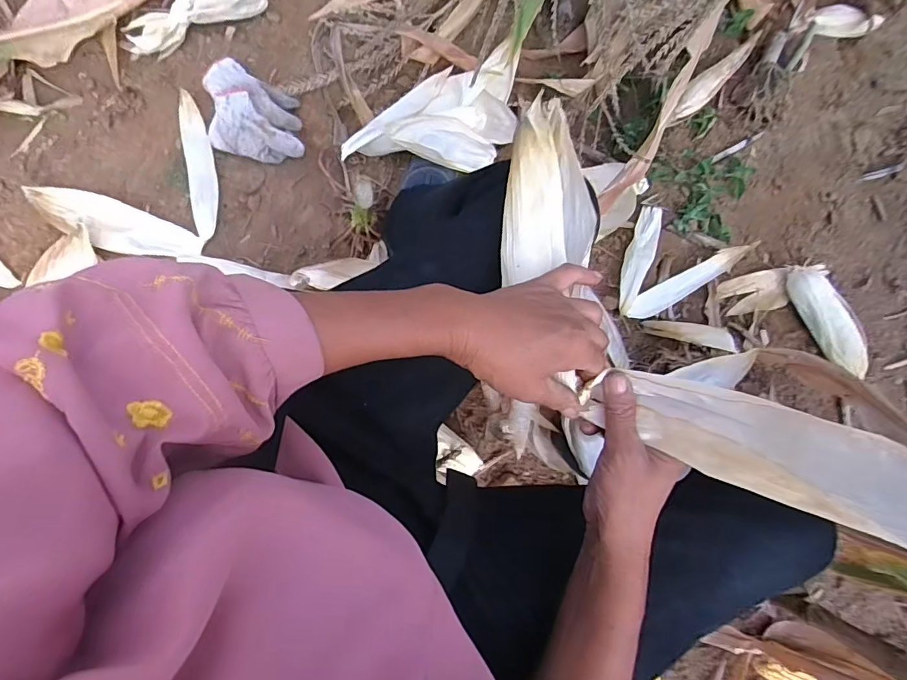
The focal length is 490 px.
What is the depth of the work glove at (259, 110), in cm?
76.4
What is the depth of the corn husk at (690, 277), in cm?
86.0
